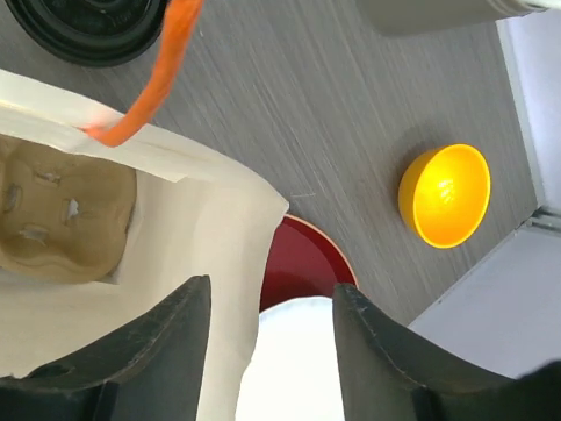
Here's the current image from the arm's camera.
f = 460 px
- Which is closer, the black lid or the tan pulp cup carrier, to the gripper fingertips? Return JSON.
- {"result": "black lid"}
